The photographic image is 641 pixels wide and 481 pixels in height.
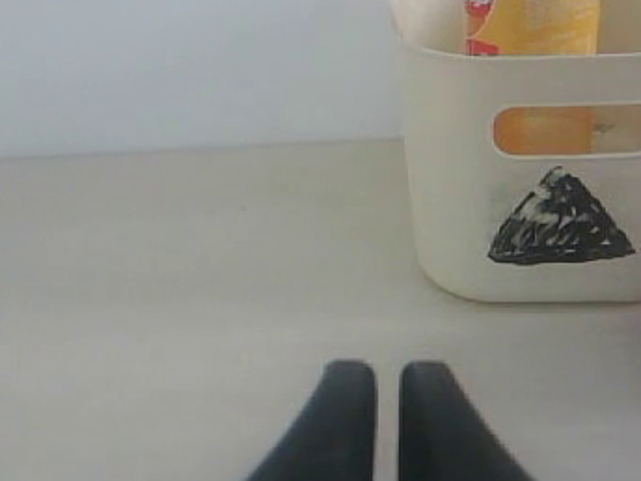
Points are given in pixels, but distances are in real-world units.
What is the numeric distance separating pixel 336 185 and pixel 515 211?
0.205m

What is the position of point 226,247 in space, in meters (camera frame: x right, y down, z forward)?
(-0.057, 0.004, 0.570)

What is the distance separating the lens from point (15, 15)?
654mm

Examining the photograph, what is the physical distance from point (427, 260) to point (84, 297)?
19.4cm

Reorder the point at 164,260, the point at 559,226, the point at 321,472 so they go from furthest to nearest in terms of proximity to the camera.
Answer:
the point at 164,260 → the point at 559,226 → the point at 321,472

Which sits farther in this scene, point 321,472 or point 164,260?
point 164,260

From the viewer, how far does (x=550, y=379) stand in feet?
1.414

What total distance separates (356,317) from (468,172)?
10.4 cm

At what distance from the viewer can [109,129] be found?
0.699 metres

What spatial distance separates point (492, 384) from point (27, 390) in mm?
225

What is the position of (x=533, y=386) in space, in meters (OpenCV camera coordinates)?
(0.101, 0.069, 0.428)

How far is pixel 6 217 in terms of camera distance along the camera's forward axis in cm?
63.0

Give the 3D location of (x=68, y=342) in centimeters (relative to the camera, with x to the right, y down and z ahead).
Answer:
(-13.1, 5.3, 49.6)

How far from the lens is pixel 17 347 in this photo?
497 millimetres

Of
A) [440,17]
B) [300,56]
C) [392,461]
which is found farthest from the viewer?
[300,56]

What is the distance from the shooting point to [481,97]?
0.413 meters

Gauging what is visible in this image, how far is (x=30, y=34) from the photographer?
660mm

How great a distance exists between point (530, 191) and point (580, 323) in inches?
3.16

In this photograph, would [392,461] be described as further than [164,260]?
No

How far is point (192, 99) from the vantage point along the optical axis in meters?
0.684

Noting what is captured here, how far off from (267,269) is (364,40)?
20.6cm

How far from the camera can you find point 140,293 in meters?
0.532

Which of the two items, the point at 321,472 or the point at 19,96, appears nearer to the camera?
the point at 321,472
